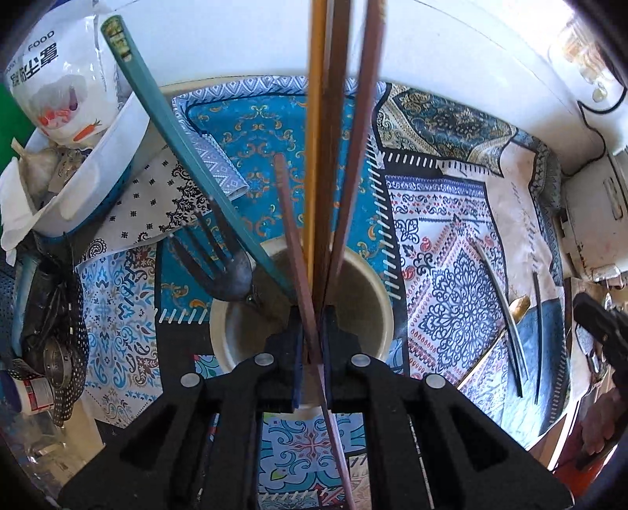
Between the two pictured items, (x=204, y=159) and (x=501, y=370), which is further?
(x=501, y=370)

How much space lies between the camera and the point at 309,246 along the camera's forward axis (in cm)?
11.1

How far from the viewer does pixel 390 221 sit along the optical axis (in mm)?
236

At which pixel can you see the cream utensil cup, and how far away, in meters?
(377, 302), 0.120 meters

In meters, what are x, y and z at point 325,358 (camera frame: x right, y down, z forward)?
(0.004, 0.039, 0.083)

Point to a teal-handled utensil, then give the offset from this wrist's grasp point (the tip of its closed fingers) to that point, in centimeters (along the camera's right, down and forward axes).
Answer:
(185, 141), offset (-4.2, -7.1, -6.6)

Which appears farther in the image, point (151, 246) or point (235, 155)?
point (235, 155)

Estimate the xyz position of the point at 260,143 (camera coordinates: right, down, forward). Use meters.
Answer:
(-0.059, -0.117, 0.236)

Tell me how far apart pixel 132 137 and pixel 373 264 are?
0.802 feet

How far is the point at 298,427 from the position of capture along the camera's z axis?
6.90 inches

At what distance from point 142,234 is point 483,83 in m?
0.419

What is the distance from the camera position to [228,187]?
191mm

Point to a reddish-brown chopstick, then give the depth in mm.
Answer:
[293, 235], 106 mm

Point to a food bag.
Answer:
(59, 79)

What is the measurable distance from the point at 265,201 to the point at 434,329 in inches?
8.31

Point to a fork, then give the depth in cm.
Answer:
(230, 280), 9.9 cm

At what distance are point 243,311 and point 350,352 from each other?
60mm

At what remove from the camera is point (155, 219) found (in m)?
0.189

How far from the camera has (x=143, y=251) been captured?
19.1 centimetres

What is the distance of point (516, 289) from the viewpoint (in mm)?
247

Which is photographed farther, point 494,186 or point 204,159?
point 494,186

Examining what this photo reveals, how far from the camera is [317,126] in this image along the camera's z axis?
8.0cm

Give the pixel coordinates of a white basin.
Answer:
(79, 188)
